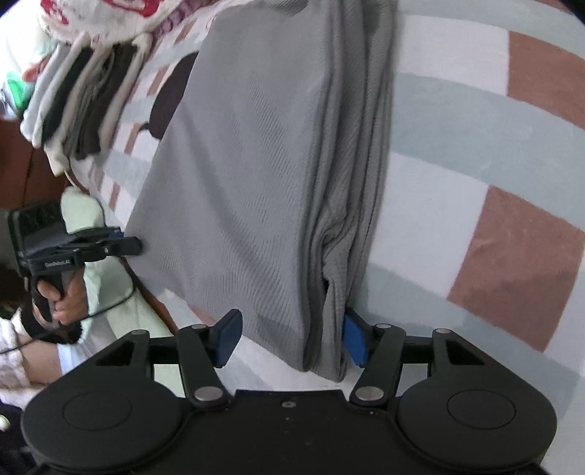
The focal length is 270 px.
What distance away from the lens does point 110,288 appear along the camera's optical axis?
0.340 m

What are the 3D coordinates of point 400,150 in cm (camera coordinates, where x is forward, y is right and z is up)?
(16.2, 7.5, 6.8)

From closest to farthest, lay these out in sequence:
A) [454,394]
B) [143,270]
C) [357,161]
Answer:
[454,394], [357,161], [143,270]

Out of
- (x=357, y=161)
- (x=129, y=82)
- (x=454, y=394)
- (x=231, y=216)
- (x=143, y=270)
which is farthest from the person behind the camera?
(x=129, y=82)

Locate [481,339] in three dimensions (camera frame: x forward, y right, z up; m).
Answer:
(0.123, 0.112, -0.050)

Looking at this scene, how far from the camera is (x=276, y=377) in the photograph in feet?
0.639

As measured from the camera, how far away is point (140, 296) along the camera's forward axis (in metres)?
0.307

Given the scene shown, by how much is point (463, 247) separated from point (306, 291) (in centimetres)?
9.6

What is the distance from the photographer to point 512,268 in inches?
4.56

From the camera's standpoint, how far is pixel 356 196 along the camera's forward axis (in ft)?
0.532

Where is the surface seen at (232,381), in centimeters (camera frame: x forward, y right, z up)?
(22.1, -5.0, -11.6)

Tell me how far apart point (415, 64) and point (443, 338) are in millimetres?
192

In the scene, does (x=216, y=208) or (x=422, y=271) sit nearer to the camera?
(x=422, y=271)

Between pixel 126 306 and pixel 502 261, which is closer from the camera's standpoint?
pixel 502 261

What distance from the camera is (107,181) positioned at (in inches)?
21.51

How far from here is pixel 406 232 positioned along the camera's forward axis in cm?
15.7

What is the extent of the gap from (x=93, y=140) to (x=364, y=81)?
27.11 inches

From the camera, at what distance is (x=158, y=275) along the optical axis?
25.6cm

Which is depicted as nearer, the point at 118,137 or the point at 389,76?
the point at 389,76

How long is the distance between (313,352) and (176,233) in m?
0.169

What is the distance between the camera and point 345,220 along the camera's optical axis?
0.162m

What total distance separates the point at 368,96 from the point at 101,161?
0.783 m

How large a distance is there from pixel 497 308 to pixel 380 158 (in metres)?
0.119
